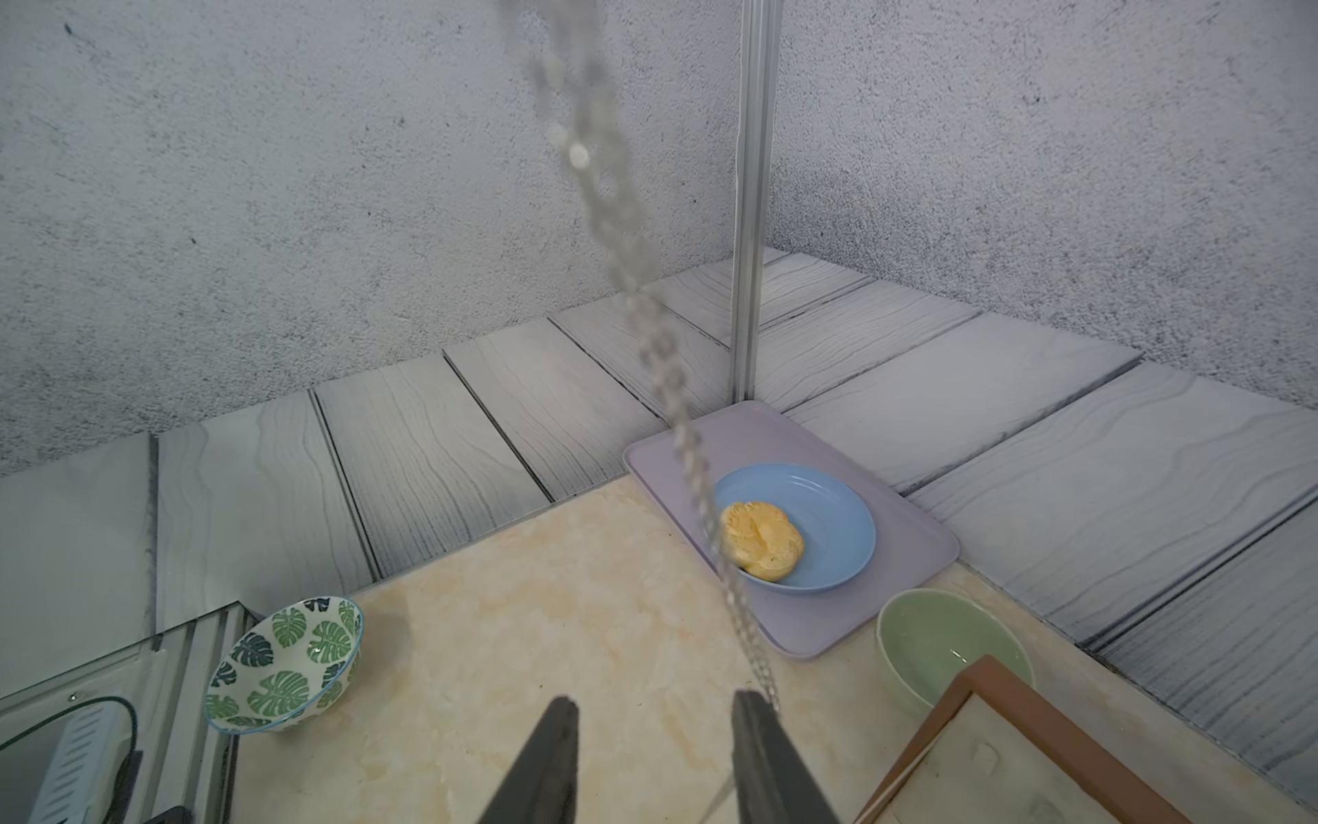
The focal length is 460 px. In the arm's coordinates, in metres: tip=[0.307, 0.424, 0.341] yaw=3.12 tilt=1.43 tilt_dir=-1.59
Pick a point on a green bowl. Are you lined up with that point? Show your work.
Green bowl: at (935, 641)
Going straight down, the gripper lands: below the picture
Offset right in the picture ≈ 0.242 m
Offset up in the picture ≈ 0.198 m
Picture right, in the arm's axes = (cos(yaw), sin(yaw)) = (cos(3.12), sin(3.12)) = (-1.000, 0.022)
Picture up, in the arm's axes = (-sin(yaw), cos(yaw)) = (-0.022, -1.000)
Move = offset right × picture right + offset up × picture up = 0.242 × (-1.000, 0.022) + 0.198 × (-0.022, -1.000) = (-0.246, -0.193) m
New position = tip + move = (0.307, 0.424) + (-0.246, -0.193) = (0.061, 0.231) m
Distance to move = √((-0.246)² + (-0.193)²) = 0.313 m
Lined up (within 0.02 m)? 0.313 ≥ 0.02, so no
